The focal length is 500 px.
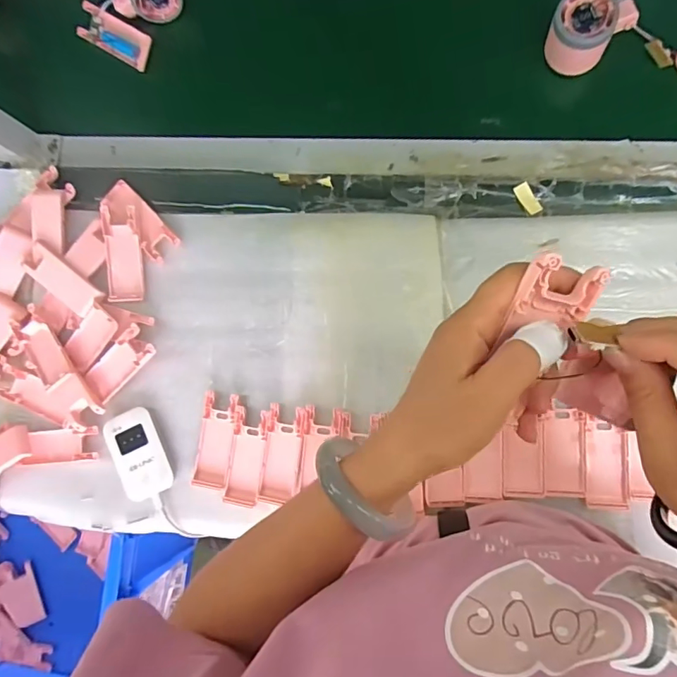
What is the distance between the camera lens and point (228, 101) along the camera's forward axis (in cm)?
71.0

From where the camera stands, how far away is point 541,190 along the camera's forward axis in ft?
1.685

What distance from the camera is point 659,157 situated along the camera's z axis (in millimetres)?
502

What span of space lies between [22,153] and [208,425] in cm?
39.2

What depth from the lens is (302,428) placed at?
515mm

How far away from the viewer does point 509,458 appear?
1.600 feet

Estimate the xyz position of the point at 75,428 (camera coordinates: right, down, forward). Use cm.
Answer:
(-29.3, 10.2, 55.8)

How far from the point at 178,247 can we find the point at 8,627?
769 millimetres

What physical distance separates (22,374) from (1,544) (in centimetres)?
49.0

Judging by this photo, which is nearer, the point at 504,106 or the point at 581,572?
the point at 581,572

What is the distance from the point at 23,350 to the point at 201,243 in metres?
0.240

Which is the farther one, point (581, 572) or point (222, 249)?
point (222, 249)

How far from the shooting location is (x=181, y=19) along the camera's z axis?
0.639 metres

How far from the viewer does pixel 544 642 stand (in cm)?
21.2

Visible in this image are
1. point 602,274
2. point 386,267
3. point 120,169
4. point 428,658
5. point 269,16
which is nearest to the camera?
point 428,658

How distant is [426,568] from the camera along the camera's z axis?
259mm

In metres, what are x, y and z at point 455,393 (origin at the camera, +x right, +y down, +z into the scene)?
(0.056, 0.027, 0.236)

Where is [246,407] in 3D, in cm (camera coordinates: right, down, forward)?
(-10.0, 7.6, 53.9)

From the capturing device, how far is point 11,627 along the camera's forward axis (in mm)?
850

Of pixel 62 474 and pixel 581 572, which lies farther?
pixel 62 474

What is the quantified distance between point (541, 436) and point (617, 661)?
31.7 centimetres

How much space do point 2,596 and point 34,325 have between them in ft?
1.928

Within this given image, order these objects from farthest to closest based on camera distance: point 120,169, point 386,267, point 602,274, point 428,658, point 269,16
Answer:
point 269,16 > point 120,169 > point 386,267 > point 602,274 > point 428,658
